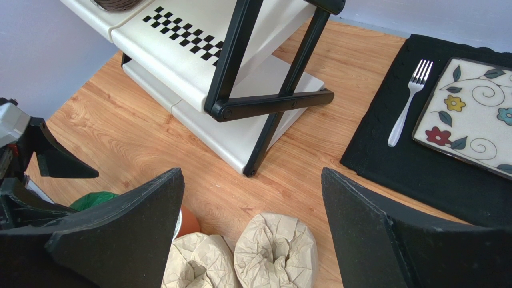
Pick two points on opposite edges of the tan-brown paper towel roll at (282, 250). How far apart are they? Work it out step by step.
Real size ≈ 9.9 cm
Edges: (235, 250), (317, 250)
Size in pixels = 317 - 235 = 82 px
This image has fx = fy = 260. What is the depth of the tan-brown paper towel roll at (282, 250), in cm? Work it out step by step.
Distance from the camera = focal length * real size / size in pixels = 260 * 9.9 / 82 = 31.4 cm
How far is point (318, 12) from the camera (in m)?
0.340
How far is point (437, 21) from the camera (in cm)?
53.6
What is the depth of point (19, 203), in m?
0.278
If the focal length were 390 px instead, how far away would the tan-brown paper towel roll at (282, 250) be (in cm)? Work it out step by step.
Distance from the camera = focal length * real size / size in pixels = 390 * 9.9 / 82 = 47.1 cm
